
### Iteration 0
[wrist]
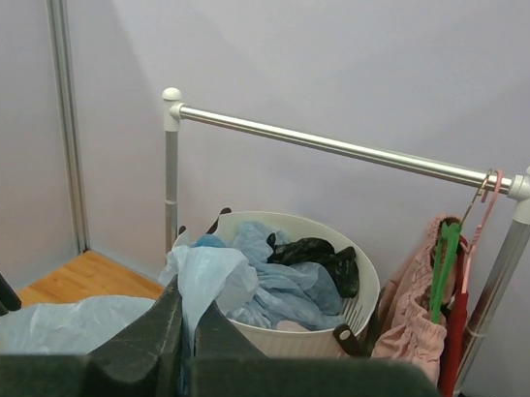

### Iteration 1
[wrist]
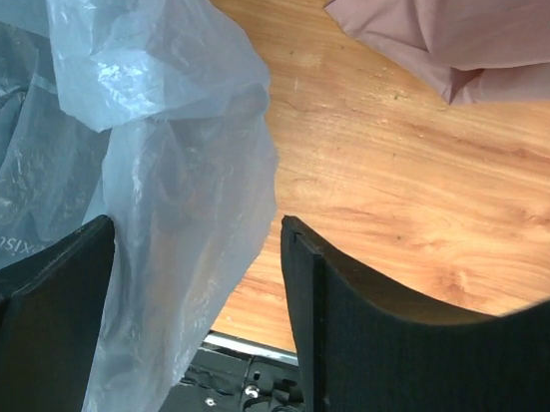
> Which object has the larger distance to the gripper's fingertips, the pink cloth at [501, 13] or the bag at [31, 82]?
the pink cloth
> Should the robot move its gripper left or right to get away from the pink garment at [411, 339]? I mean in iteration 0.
left
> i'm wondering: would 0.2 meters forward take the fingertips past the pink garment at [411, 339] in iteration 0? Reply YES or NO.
YES
